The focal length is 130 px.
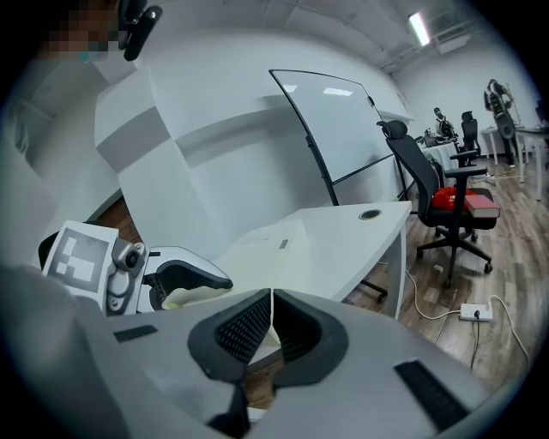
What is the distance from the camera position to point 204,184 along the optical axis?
2.516ft

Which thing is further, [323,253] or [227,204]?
[227,204]

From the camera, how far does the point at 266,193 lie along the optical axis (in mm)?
910

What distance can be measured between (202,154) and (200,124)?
0.20 meters

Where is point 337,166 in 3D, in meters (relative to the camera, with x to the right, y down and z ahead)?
(0.395, -0.358, 0.735)

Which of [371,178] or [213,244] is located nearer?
[213,244]

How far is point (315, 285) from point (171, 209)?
0.73 meters

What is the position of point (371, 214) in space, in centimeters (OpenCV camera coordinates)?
(26.4, -2.4, 30.9)

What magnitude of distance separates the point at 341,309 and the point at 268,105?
3.610 feet

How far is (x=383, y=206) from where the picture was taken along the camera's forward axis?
1.023 ft

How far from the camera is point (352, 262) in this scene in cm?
19.5

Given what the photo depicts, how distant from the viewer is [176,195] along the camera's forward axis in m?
0.57

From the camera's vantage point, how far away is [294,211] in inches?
39.11

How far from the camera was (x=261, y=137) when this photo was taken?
0.86 metres

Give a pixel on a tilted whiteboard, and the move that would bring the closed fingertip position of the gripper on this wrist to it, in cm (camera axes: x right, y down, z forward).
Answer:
(344, 121), offset (52.4, -81.4, 64.3)

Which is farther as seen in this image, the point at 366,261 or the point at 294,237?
the point at 294,237

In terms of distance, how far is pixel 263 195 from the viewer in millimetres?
905

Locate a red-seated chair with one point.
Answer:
[450, 197]

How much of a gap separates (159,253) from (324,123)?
3.293ft
